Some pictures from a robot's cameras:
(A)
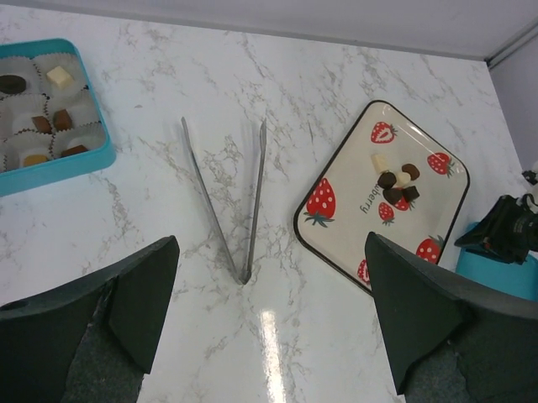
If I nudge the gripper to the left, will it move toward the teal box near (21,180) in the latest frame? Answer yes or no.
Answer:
Yes.
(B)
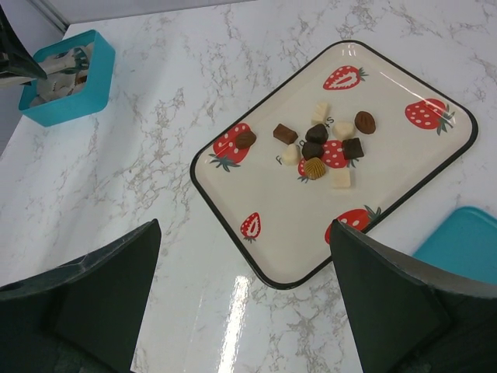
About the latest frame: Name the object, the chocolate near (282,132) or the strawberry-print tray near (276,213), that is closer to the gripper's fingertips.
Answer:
The strawberry-print tray.
